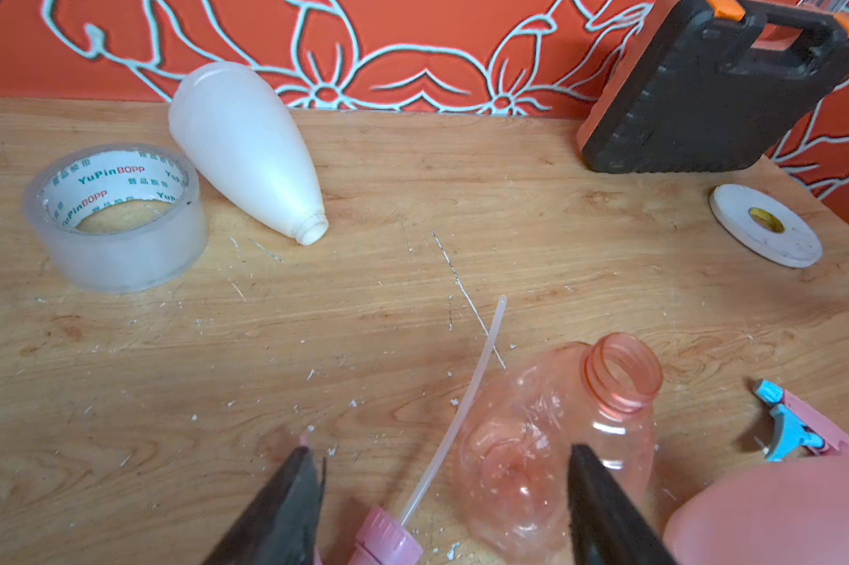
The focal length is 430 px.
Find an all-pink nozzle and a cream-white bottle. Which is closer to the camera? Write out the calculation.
All-pink nozzle: at (376, 555), depth: about 18.8 cm
Cream-white bottle: at (246, 147), depth: about 28.3 cm
Depths: 18.8 < 28.3
Closer: all-pink nozzle
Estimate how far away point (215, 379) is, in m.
0.247
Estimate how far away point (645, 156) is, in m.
0.490
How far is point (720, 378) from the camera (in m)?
0.327
